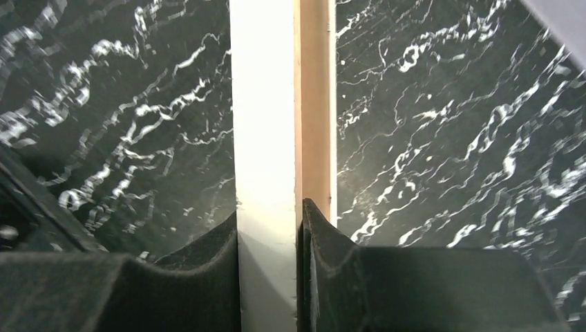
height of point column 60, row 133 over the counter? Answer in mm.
Its height is 0 mm.
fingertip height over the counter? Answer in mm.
The tips are 289 mm up.
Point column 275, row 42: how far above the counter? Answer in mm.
Its height is 331 mm.
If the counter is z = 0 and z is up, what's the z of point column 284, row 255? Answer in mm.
It's 330 mm up.
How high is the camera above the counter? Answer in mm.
It's 438 mm up.
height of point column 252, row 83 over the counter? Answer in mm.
Its height is 331 mm.
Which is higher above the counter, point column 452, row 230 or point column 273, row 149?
Point column 273, row 149 is higher.
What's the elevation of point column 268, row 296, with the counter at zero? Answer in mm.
It's 328 mm up.
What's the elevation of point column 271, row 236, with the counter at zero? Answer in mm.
Its height is 330 mm.
